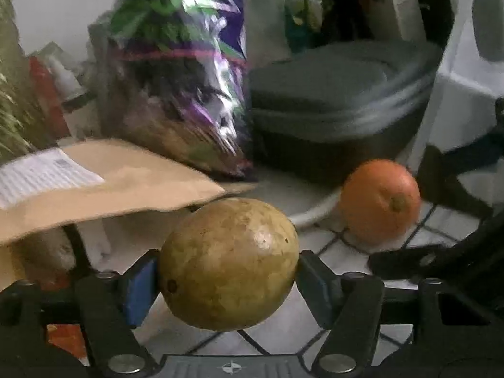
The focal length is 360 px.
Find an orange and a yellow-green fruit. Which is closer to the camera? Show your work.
Orange: at (381, 195), depth ≈ 19.3 cm
Yellow-green fruit: at (229, 262), depth ≈ 12.0 cm
Compare the depths: 12.0 < 19.3
Answer: yellow-green fruit
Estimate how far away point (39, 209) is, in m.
0.140
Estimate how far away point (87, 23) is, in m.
0.681
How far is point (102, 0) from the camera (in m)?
0.687
